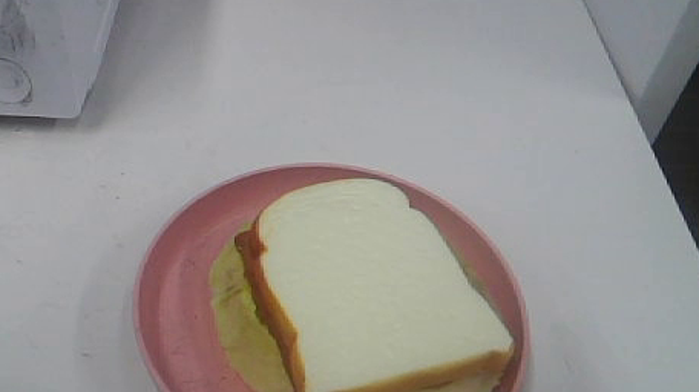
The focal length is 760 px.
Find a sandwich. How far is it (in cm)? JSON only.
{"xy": [353, 322], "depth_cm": 36.7}
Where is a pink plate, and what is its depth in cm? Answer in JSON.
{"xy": [189, 368], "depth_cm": 40.2}
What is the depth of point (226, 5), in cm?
65.7
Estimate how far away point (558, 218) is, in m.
0.495
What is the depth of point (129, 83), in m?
0.580
